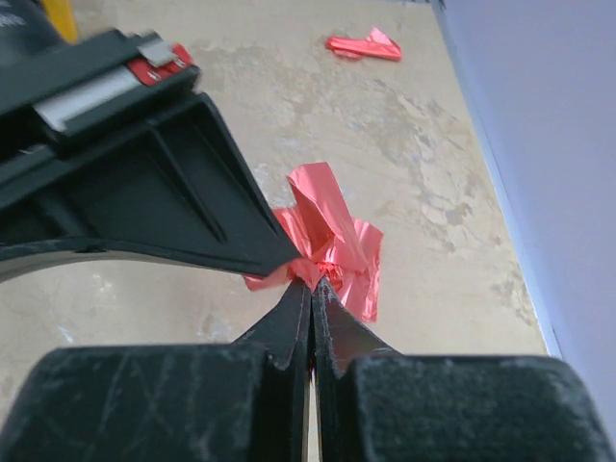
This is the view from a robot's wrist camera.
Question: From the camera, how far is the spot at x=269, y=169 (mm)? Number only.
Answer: 504

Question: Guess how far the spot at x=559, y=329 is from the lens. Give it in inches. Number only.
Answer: 21

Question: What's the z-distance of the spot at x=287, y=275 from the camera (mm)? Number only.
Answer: 162

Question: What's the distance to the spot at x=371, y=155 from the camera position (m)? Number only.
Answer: 0.55

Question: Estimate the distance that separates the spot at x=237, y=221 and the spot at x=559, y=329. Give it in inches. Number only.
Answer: 22

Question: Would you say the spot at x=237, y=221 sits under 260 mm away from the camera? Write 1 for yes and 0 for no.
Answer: 1

